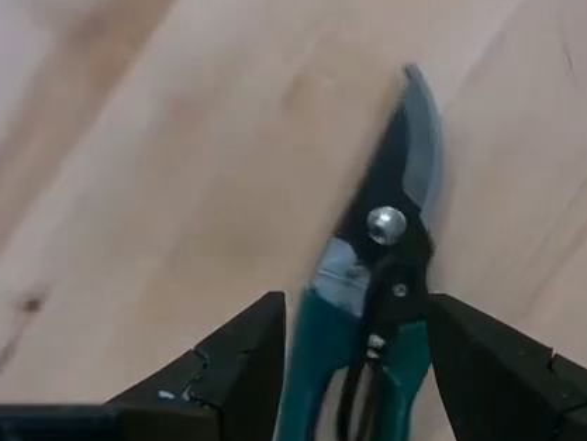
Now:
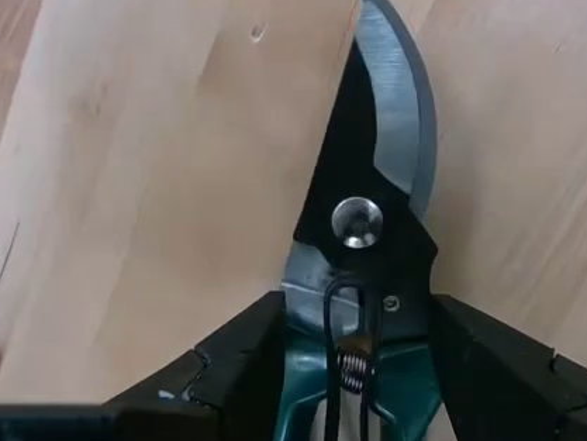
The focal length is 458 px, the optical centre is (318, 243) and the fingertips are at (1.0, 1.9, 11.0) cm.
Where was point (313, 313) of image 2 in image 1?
[337, 295]
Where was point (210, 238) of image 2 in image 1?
[254, 230]
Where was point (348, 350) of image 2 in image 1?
[368, 330]
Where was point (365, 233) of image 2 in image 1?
[390, 234]
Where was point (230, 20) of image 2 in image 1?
[311, 65]
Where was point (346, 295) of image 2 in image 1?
[365, 281]
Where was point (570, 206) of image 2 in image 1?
[541, 231]
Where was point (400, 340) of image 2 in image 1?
[405, 320]
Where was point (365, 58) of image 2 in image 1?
[406, 112]
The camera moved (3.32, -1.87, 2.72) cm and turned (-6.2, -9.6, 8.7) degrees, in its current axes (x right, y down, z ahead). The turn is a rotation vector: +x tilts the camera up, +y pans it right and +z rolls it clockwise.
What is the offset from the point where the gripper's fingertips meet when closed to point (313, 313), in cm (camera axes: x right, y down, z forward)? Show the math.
Same point in image 1: (337, 295)
Lens distortion: small
Without the rotation = (337, 295) rotated by (6.2, 9.6, -8.7) degrees = (419, 236)
Parallax in x = 419 - 313 = 106 px
Pixels from centre = 419 - 318 = 101 px
Depth = (focal length · move right - pixels from centre · move ahead) / parallax = (458 · 3.32 - 101 · 2.72) / 106 = (1520.56 - 274.72) / 106 = 1245.84 / 106 = 11.8 cm
Right of the camera = (x - centre x) · depth / focal length = (313 - 318) · 11.8 / 458 = -0.1 cm
Down from the camera = (y - centre y) · depth / focal length = (313 - 243) · 11.8 / 458 = 1.8 cm
From the fingertips = (right, down, depth) - fingertips = (-0.1, 1.8, 11.8) - (1.0, 1.9, 11.0) = (-1.1, -0.1, 0.8) cm
Would the fingertips close on that exact spot? maybe
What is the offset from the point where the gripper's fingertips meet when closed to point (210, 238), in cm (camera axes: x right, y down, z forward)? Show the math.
Same point in image 1: (254, 230)
Lens distortion: small
Without the rotation = (254, 230) rotated by (6.2, 9.6, -8.7) degrees = (326, 185)
Parallax in x = 326 - 210 = 116 px
Pixels from centre = 326 - 318 = 8 px
Depth = (focal length · move right - pixels from centre · move ahead) / parallax = (458 · 3.32 - 8 · 2.72) / 116 = (1520.56 - 21.76) / 116 = 1498.8 / 116 = 12.9 cm
Right of the camera = (x - centre x) · depth / focal length = (210 - 318) · 12.9 / 458 = -3.0 cm
Down from the camera = (y - centre y) · depth / focal length = (238 - 243) · 12.9 / 458 = -0.1 cm
From the fingertips = (right, down, depth) - fingertips = (-3.0, -0.1, 12.9) - (1.0, 1.9, 11.0) = (-4.0, -2.0, 1.9) cm
Would the fingertips close on that exact spot? no
